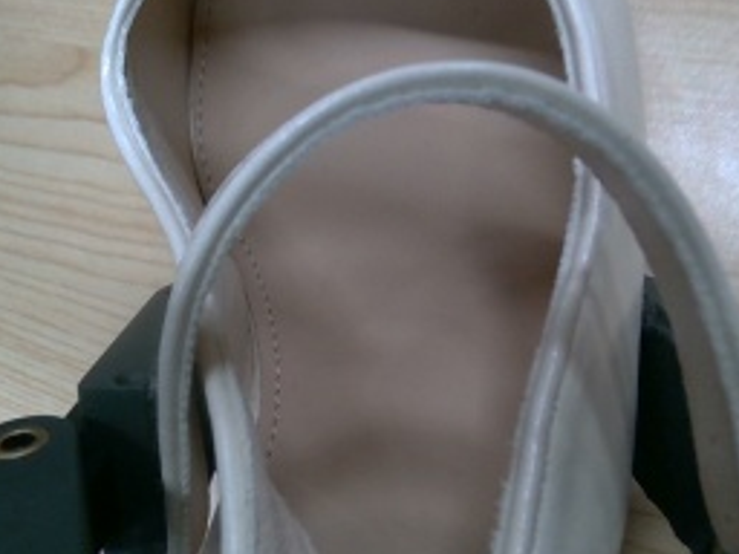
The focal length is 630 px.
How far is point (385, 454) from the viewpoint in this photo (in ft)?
0.329

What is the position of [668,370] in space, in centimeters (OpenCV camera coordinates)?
(3.7, 1.2, 7.7)

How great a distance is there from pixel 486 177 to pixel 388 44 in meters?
0.026

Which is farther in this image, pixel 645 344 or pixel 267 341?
pixel 267 341

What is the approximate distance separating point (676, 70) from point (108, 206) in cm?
11.7

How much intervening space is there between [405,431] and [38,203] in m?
0.105

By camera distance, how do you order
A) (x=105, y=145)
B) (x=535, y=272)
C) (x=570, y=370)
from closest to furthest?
(x=570, y=370) → (x=535, y=272) → (x=105, y=145)

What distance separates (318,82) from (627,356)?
0.202 feet

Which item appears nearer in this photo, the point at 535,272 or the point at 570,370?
the point at 570,370

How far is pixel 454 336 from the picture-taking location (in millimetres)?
97

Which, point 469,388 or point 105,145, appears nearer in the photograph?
point 469,388

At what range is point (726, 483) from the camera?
0.067m

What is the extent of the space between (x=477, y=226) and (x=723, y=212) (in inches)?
1.71

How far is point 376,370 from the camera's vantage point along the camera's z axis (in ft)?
0.328

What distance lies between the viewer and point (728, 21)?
0.103 meters

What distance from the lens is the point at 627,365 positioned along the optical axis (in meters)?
0.078

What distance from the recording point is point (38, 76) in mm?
146

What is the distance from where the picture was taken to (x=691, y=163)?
0.345 feet

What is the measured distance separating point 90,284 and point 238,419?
0.279 feet

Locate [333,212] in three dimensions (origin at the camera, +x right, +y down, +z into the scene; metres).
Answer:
(-0.006, -0.010, 0.100)

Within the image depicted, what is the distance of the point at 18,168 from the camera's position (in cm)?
14.8

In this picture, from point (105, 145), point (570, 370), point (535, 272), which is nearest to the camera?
point (570, 370)

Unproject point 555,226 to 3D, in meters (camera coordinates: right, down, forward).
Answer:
(0.027, -0.007, 0.091)
